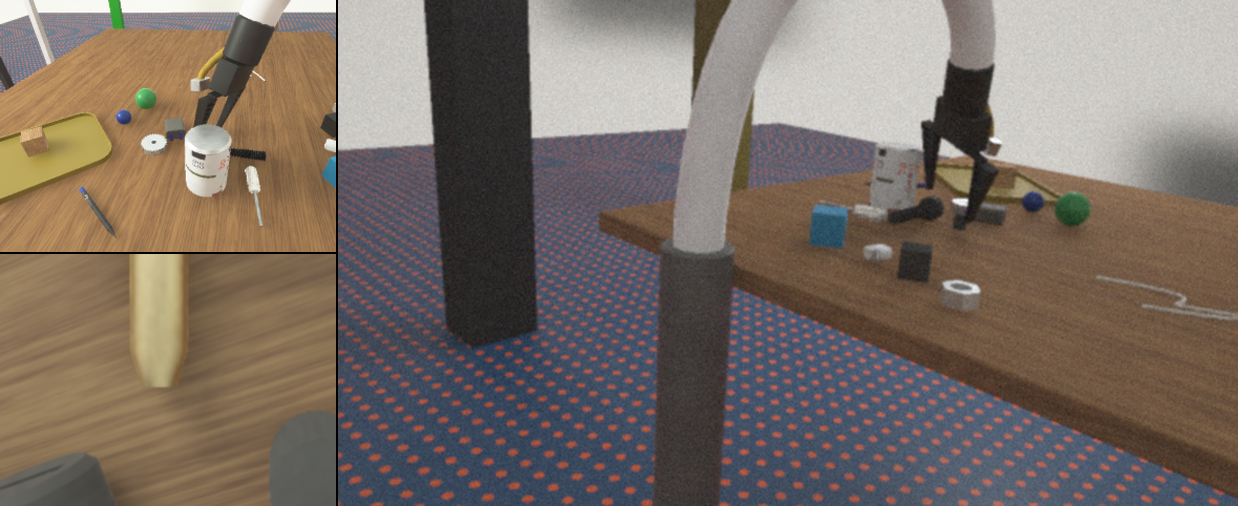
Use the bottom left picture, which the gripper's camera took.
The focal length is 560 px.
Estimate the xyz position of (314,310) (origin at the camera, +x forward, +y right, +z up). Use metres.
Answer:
(0.114, 0.029, 0.014)

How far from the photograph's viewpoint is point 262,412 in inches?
4.67

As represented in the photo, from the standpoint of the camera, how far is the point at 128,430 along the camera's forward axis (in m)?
0.124

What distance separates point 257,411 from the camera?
119 millimetres

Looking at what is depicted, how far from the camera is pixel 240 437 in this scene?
0.394 feet

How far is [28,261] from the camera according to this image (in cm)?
12.4

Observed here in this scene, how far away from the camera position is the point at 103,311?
4.80 inches

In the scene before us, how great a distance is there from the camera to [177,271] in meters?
0.108

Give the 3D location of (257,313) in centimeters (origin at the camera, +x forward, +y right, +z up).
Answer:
(11.6, 1.8, 1.4)

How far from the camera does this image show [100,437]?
126 mm

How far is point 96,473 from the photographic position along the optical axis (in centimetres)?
10.7

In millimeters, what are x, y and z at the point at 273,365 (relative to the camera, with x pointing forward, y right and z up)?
(117, 22, 3)
